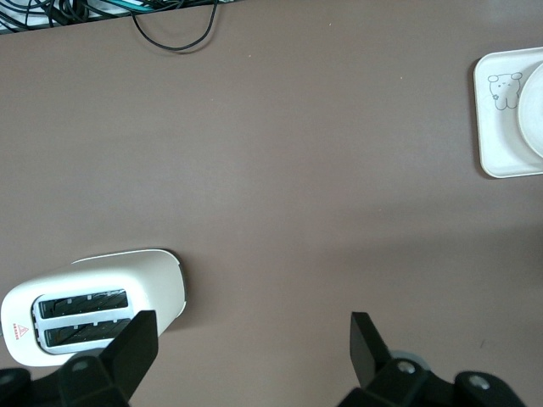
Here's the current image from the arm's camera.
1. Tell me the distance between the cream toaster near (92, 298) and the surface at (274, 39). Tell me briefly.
I'd say 53 cm.
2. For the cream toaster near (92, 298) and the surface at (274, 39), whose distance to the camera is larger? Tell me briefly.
The surface at (274, 39), I'd say.
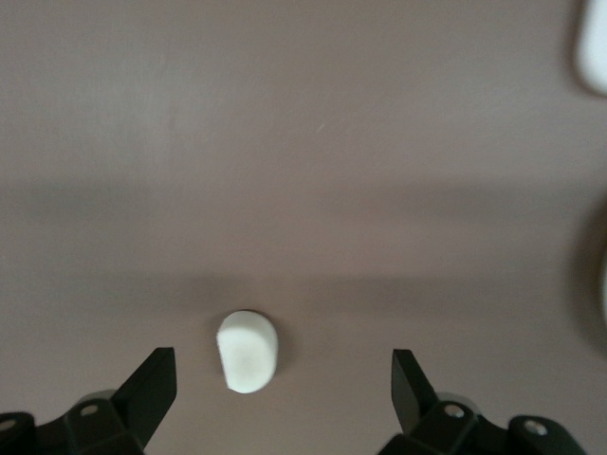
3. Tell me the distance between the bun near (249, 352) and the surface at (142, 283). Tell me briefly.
I'd say 11 cm.
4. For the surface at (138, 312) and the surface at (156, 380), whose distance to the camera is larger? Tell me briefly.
The surface at (138, 312), I'd say.
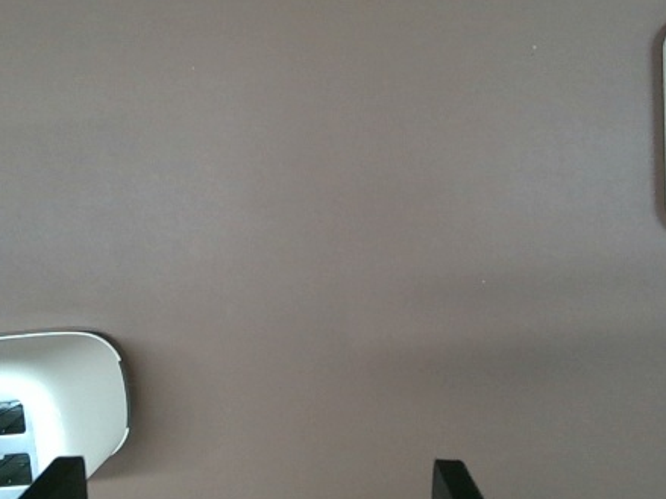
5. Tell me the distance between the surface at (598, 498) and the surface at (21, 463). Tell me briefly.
I'd say 56 cm.
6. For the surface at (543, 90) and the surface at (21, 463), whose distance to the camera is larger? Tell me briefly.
The surface at (543, 90), I'd say.
